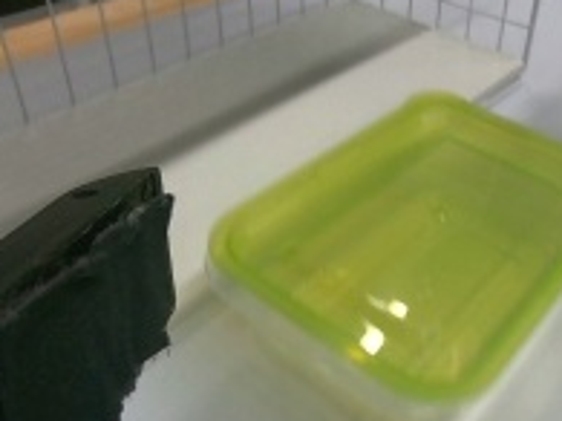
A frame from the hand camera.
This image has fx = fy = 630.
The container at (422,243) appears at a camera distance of two hundred eighty-five millimetres.
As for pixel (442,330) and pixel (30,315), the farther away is pixel (442,330).
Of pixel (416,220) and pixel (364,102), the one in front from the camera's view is pixel (416,220).
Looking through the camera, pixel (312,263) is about two hundred seventy-five millimetres away.
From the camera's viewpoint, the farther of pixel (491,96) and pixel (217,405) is pixel (491,96).
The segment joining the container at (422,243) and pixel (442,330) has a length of fifty millimetres.
